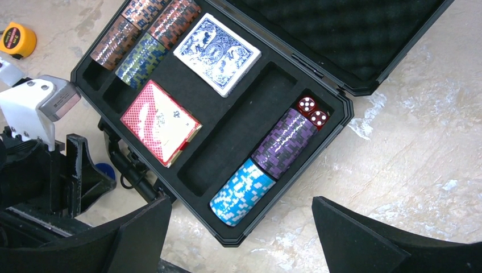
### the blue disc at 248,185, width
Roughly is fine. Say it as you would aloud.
Thirty-eight millimetres.

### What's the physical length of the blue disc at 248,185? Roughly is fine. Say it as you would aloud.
Sixty-eight millimetres.

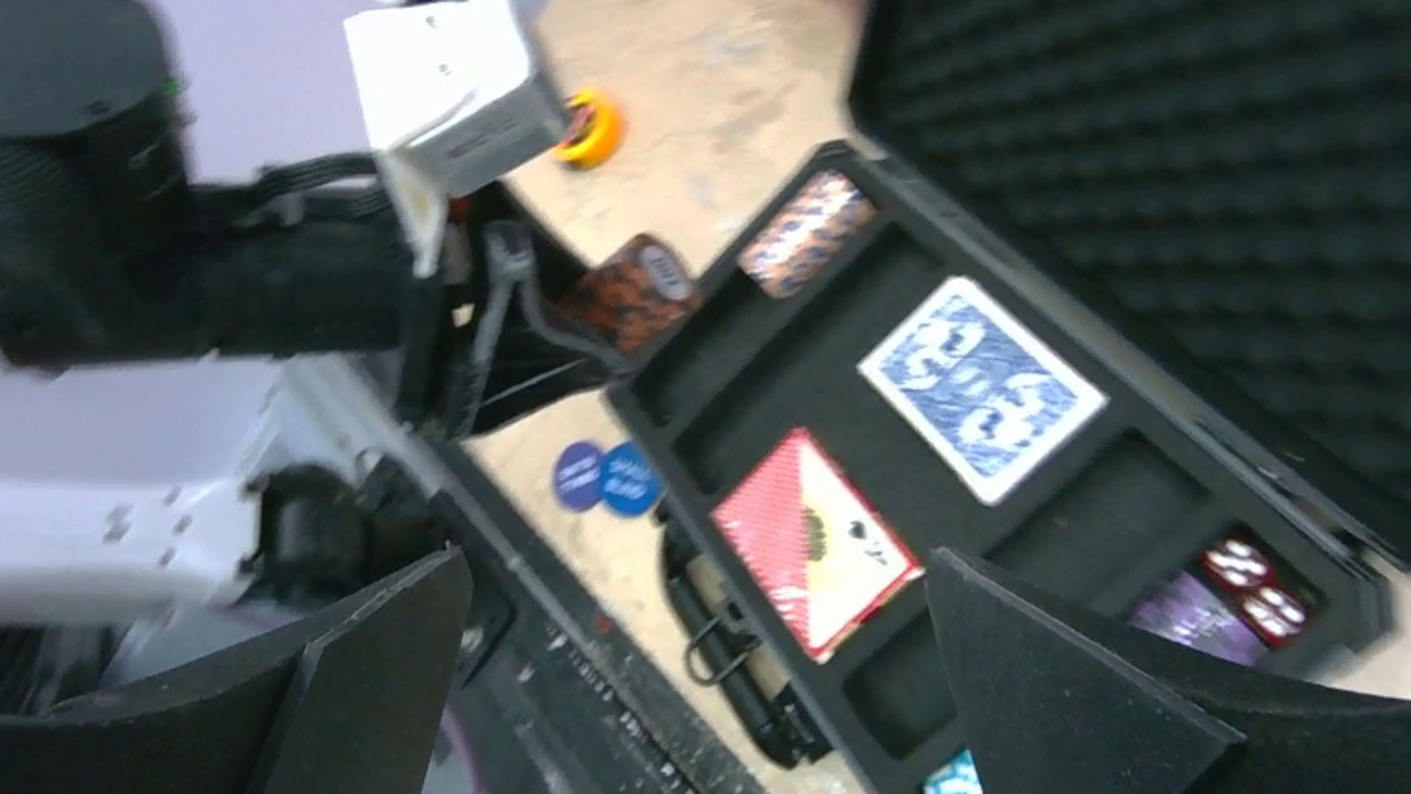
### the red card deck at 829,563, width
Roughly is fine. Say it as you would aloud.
Eighty-eight millimetres.

